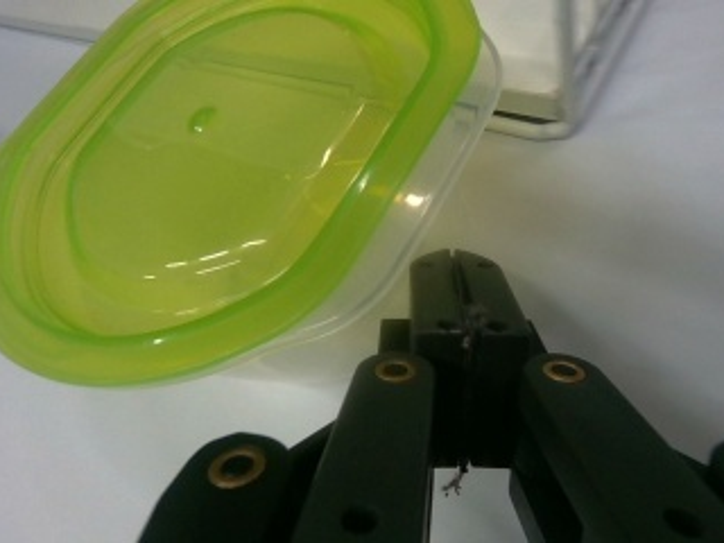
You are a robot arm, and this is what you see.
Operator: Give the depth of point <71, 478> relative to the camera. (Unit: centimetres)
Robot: About 14.7 cm from the camera.
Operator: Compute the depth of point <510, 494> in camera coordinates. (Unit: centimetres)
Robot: Its depth is about 8.0 cm.
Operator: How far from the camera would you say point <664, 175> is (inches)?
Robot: Looks like 4.6 in.
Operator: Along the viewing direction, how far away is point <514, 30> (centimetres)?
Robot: Depth: 13.5 cm.
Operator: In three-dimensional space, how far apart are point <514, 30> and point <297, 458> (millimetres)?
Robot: Roughly 127 mm in a straight line.
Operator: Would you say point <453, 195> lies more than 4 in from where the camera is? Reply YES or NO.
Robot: YES
